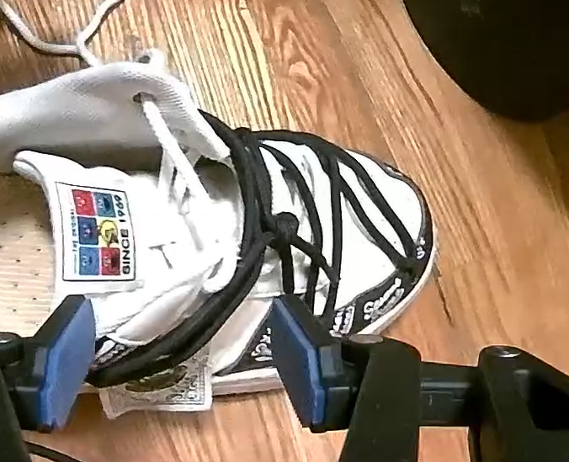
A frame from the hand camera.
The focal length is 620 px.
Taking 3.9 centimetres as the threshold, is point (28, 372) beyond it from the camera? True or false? True.
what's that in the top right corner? it's a dark, rounded object, only partly in view.
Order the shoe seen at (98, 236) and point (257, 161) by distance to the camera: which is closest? It's the shoe seen at (98, 236).
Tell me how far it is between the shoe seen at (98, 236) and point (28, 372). ~10.6 centimetres
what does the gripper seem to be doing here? handling a sneaker
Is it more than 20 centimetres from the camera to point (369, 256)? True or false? True.
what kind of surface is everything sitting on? a brown wood-grain surface
